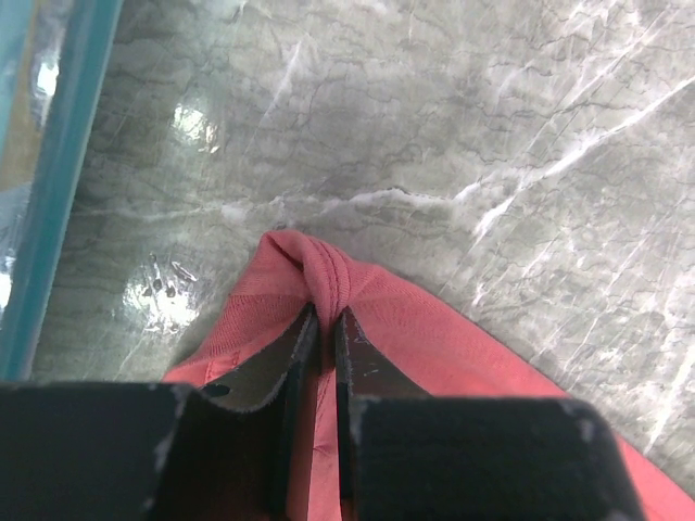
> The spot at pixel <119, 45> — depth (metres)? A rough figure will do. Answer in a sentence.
I'd say 0.13m.
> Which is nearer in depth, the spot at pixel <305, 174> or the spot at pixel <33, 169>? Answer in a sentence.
The spot at pixel <33, 169> sits closer.
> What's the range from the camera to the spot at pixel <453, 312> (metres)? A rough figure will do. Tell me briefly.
Approximately 0.18m.
